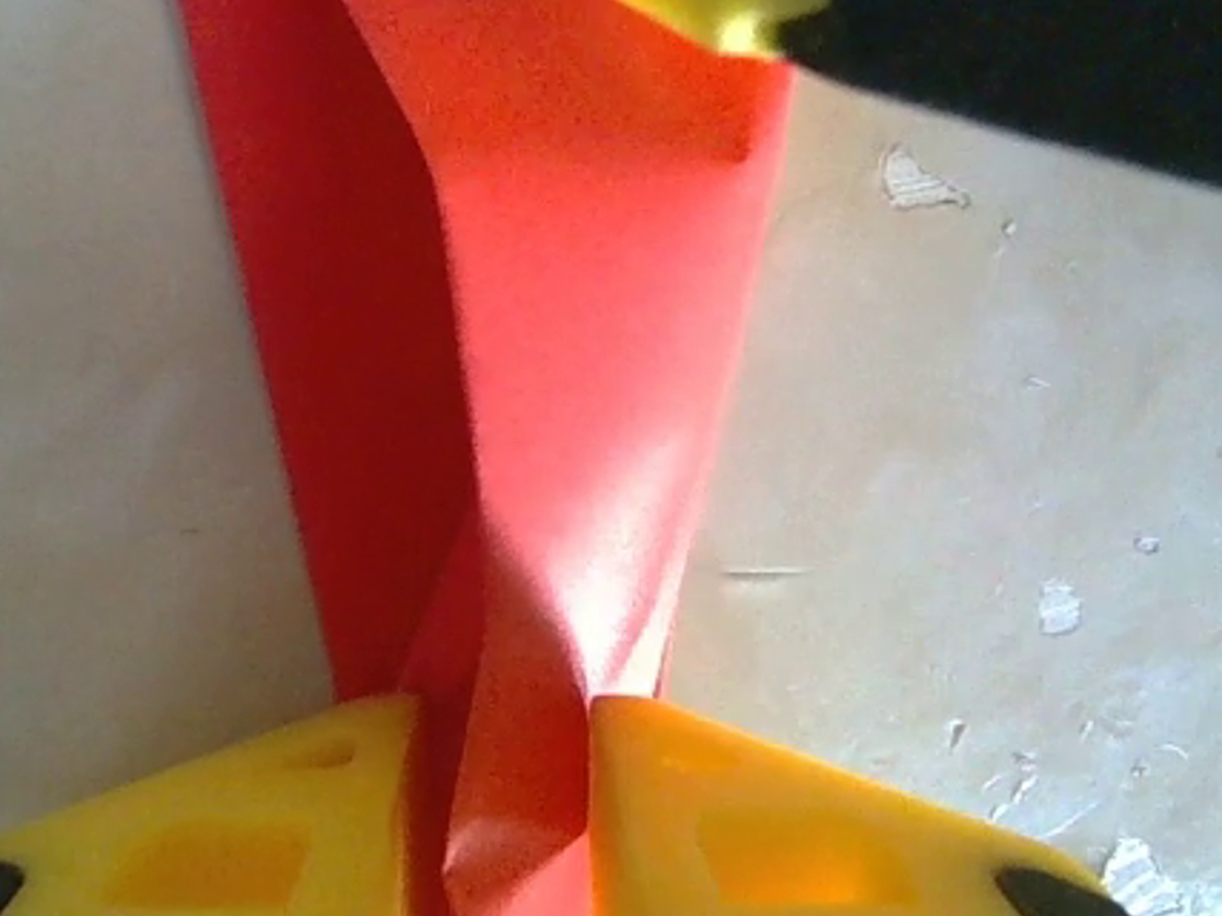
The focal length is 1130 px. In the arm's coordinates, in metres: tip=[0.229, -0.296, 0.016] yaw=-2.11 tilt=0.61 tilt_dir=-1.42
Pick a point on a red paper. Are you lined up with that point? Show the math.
Red paper: at (496, 187)
Where the gripper would land if it went straight down: (503, 752)
Gap right in the image ≈ -0.002 m
Gap up in the image ≈ 0.046 m
Image right, in the arm's axes = (cos(yaw), sin(yaw)) = (cos(-2.11), sin(-2.11)) = (-0.513, -0.858)
Image up, in the arm's axes = (-sin(yaw), cos(yaw)) = (0.858, -0.513)
Move = gap right × image right + gap up × image up = -0.002 × (-0.513, -0.858) + 0.046 × (0.858, -0.513) = (0.040, -0.022) m
Goal = tip + move = (0.229, -0.296) + (0.040, -0.022) = (0.269, -0.318) m
Length of the move = √(0.040² + (-0.022)²) = 0.046 m
Lined up (within 0.02 m)? 0.046 ≥ 0.02, so no
